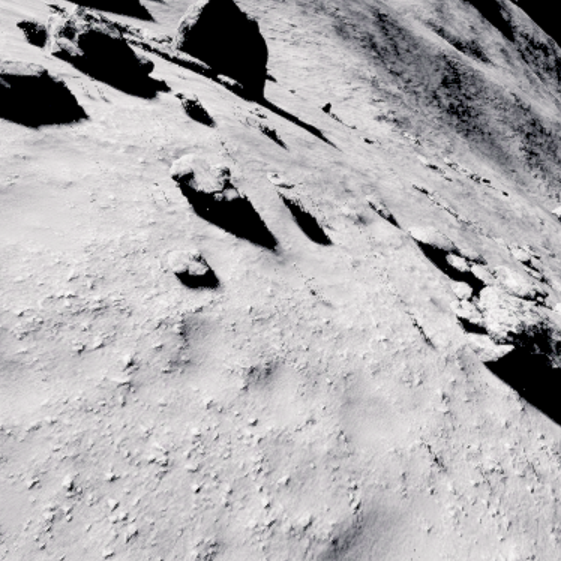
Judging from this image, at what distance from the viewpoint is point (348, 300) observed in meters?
7.41

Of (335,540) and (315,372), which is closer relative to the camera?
(335,540)

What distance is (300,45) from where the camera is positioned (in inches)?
1624

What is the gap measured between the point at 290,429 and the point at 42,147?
5.60 m

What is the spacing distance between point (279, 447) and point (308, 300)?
2.35 metres

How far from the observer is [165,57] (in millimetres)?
15505

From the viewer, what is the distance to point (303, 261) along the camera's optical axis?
7941mm

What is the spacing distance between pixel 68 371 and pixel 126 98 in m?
6.63

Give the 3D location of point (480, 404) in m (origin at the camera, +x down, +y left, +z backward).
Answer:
(1.73, -2.83, -6.83)

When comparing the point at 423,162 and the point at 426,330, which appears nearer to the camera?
the point at 426,330

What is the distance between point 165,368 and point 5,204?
10.1ft

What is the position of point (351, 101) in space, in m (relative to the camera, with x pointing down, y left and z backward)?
(-13.38, -5.33, -35.17)

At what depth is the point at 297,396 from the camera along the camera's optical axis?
5780 mm

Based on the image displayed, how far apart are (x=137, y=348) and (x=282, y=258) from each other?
3070 mm

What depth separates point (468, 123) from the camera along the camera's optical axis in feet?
224

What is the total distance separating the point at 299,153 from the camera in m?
11.7

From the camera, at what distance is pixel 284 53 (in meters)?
36.6

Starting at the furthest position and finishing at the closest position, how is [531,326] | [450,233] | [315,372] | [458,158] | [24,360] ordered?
[458,158], [450,233], [531,326], [315,372], [24,360]

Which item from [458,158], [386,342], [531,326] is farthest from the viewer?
[458,158]

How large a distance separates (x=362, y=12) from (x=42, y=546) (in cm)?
7723

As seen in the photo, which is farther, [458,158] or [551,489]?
[458,158]

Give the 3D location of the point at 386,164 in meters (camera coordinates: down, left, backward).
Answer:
(-5.01, -4.54, -20.33)

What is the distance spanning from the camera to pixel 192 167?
7.62 metres
